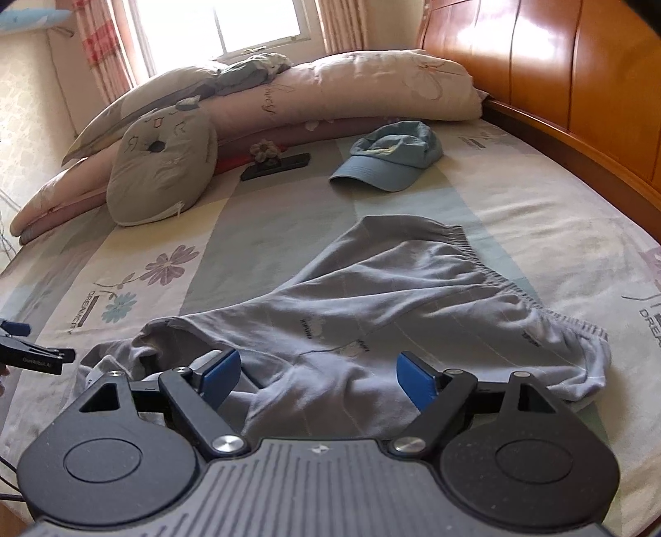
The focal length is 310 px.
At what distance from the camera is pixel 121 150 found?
0.640 m

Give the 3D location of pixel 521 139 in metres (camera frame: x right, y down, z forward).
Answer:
(0.535, -0.390, 0.629)

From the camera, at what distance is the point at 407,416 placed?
0.669 feet

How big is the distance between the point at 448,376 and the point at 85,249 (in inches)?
32.97

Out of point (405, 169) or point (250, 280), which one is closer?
point (250, 280)

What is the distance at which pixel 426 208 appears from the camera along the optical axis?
43.3 cm

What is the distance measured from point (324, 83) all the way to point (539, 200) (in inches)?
23.21

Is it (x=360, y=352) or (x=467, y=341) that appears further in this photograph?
(x=360, y=352)

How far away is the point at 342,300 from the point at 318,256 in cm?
8.6

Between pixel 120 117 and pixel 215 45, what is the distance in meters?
1.832

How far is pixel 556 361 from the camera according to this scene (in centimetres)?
20.1

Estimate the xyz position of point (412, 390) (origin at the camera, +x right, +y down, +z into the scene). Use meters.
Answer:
(0.038, 0.044, 0.119)

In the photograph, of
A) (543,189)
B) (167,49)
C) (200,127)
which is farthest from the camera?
(167,49)

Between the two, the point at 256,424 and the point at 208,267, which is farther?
the point at 208,267

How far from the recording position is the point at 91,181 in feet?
2.608

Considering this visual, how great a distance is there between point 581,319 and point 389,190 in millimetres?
354

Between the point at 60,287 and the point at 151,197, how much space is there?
0.980 ft

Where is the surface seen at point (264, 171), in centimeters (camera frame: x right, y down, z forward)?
(-12.9, -25.5, 65.4)

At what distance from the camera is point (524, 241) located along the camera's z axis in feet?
1.096

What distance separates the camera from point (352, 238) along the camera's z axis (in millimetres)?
374

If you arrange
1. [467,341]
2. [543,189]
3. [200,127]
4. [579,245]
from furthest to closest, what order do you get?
1. [200,127]
2. [543,189]
3. [579,245]
4. [467,341]

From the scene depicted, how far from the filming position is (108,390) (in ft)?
0.239

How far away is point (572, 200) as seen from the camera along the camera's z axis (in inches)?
14.93
